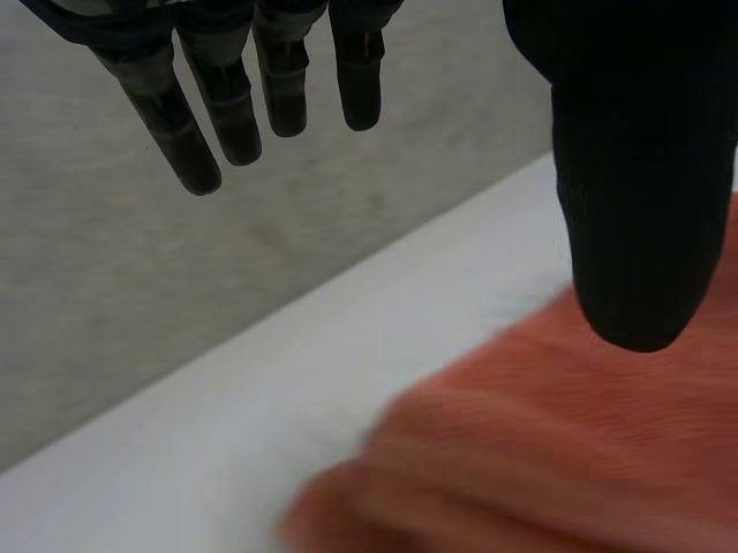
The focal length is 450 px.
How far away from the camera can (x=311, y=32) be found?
64.7 centimetres

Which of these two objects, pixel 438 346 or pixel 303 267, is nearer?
pixel 438 346

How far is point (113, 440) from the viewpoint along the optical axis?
0.46 m

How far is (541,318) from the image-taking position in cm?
34.6

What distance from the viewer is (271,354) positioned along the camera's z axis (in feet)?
1.64

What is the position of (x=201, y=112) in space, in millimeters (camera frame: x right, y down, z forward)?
(-217, -216, 578)

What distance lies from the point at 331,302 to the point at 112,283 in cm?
26.5

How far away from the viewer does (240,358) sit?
20.64 inches

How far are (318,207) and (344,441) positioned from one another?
1.419 ft

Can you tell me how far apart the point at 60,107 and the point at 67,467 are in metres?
0.39

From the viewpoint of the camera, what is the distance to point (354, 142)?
693 mm

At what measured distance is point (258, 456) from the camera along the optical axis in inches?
12.76

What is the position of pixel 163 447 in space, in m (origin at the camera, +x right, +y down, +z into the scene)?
(-0.184, 0.149, 0.399)

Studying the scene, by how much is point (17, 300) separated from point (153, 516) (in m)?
0.34

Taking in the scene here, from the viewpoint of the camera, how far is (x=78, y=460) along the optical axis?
44.7 cm

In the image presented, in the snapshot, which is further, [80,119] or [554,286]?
[80,119]

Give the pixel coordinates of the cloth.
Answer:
(554,460)

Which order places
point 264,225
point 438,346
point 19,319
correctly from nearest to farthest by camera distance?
1. point 438,346
2. point 19,319
3. point 264,225
